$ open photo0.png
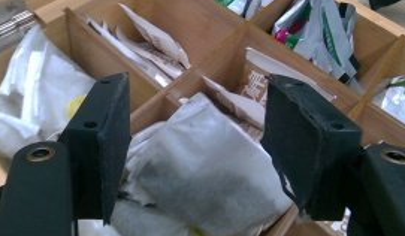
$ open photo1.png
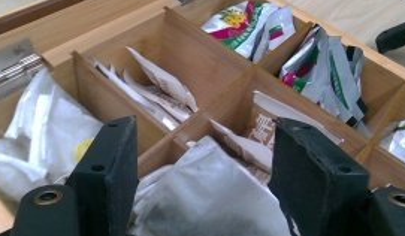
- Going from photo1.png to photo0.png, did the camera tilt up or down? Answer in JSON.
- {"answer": "down"}
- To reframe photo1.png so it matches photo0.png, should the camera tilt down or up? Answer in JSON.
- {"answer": "down"}
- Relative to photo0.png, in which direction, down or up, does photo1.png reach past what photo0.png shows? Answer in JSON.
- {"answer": "up"}
